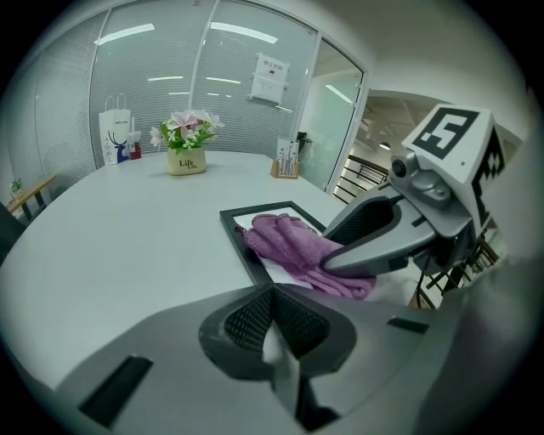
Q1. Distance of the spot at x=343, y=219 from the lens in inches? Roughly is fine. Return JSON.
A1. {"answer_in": 5}

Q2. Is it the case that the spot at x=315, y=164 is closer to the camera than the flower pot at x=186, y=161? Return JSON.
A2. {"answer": false}

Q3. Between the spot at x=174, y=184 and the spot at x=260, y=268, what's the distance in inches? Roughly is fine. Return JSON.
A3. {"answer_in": 12}

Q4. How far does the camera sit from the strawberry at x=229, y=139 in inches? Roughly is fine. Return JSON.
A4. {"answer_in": null}

